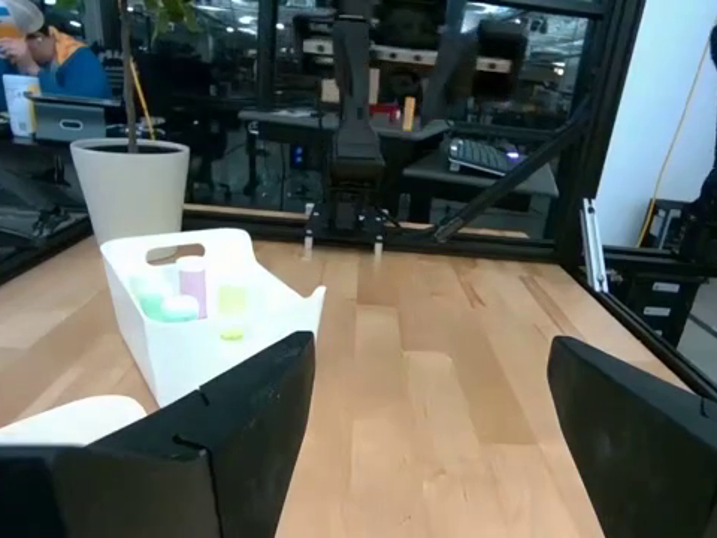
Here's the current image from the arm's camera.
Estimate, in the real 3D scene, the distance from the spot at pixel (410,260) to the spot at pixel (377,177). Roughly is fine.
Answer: approx. 13 centimeters
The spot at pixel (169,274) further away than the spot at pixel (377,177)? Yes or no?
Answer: no
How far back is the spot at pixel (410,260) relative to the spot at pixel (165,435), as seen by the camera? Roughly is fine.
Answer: approx. 66 centimeters
